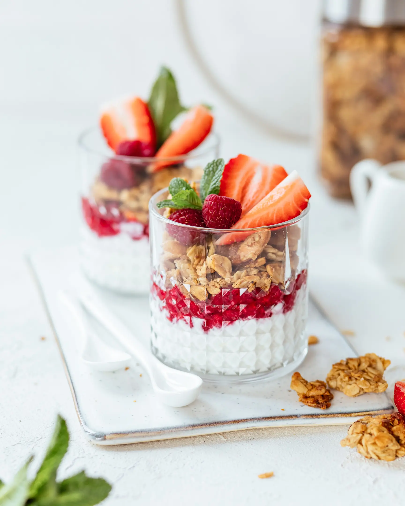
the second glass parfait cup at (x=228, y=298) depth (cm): 45.1
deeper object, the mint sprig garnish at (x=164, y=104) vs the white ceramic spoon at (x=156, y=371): mint sprig garnish
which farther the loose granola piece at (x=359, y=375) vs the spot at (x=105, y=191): spot at (x=105, y=191)
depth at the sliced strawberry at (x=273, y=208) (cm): 45.6
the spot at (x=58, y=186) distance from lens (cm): 78.0
